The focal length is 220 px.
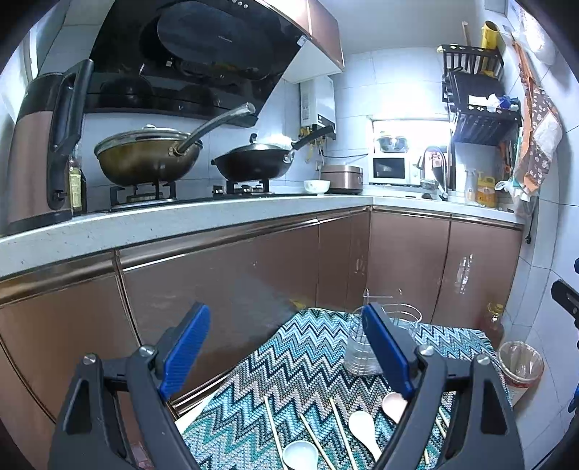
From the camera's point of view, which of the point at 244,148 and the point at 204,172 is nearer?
the point at 244,148

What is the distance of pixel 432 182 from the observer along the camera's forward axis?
1.32 metres

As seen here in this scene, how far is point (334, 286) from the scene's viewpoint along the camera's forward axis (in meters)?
0.86

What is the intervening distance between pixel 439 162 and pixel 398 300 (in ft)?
3.37

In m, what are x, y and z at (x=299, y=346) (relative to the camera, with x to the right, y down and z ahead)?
(0.024, 0.269, 0.491)

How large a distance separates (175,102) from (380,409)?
1.14m

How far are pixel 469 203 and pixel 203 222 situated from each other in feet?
5.37

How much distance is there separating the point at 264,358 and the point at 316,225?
1.357ft

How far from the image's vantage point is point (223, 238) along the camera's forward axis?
403 millimetres

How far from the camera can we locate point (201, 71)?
65.8cm

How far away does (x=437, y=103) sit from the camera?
4.036ft

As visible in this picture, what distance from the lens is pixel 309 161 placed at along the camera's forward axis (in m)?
1.66

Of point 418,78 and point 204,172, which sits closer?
point 204,172

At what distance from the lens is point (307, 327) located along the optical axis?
0.57 metres

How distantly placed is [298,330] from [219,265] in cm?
29.8

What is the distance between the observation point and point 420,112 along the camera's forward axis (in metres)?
1.34

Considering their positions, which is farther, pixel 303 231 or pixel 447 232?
pixel 447 232

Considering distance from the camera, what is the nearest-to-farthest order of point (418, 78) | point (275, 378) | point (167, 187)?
point (275, 378) → point (167, 187) → point (418, 78)

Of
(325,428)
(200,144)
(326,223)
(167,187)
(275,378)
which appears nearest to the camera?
(325,428)

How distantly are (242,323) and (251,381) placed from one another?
13.6 cm

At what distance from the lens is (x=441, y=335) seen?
18.33 inches

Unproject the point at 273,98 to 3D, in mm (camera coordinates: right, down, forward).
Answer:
(-104, -900, 1272)

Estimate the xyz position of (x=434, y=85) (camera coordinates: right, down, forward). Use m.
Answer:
(1.156, -1.208, 1.195)
